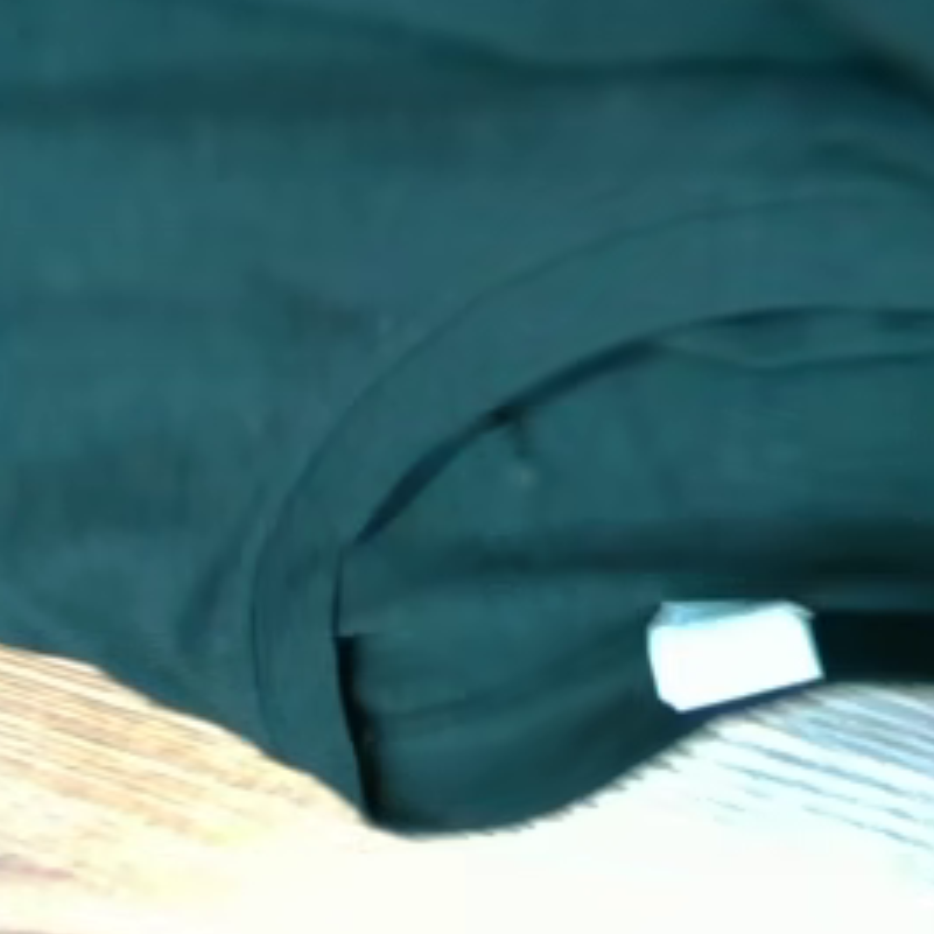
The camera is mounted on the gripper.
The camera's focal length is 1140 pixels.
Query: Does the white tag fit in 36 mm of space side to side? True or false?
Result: true
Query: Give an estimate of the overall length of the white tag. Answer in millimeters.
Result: 30 mm
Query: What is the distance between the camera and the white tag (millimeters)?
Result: 217 mm
